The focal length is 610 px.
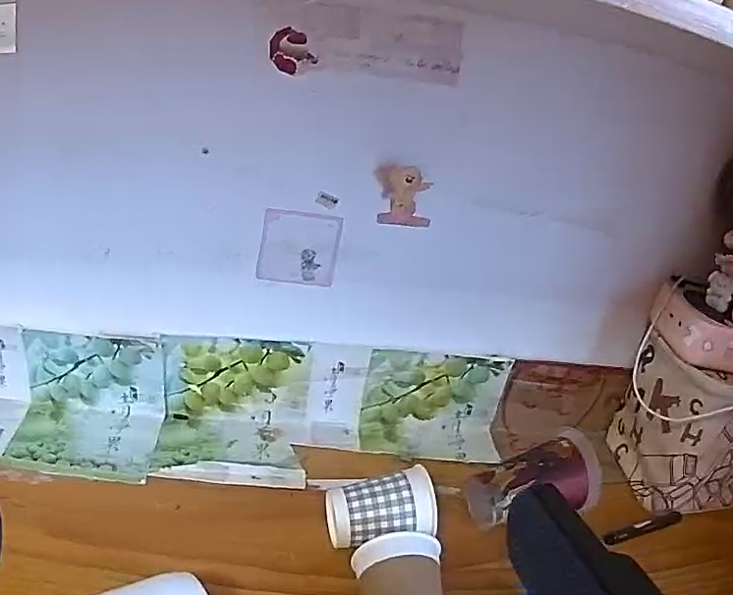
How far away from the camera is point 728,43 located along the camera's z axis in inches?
8.81

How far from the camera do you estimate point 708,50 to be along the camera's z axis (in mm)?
522

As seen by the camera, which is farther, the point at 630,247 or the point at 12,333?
the point at 630,247

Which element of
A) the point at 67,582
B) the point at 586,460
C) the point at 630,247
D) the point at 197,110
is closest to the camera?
the point at 67,582

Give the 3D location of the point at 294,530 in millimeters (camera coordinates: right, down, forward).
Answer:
(-60, 210, 514)

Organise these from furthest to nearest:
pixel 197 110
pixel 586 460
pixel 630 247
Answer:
pixel 630 247 > pixel 586 460 > pixel 197 110

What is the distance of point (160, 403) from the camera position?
2.033 ft

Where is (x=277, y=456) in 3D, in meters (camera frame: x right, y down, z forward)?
(-0.089, 0.163, 0.601)

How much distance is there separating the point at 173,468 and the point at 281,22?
1.411 ft

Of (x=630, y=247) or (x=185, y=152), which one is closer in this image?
(x=185, y=152)

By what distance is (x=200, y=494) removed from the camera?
53.2 cm

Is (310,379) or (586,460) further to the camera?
(310,379)

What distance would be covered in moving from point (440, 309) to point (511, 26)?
0.29 m

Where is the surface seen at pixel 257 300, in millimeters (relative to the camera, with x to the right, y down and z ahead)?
(-106, 3, 586)

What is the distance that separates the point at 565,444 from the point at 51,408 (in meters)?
0.55

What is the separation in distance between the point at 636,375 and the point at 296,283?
39.8 cm

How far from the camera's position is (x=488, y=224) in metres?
0.58

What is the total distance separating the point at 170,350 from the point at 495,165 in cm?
37.2

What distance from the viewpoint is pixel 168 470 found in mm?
552

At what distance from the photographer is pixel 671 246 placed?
0.61m

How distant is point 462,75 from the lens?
1.687 feet

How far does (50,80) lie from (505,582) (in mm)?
610

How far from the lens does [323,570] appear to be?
47.7cm
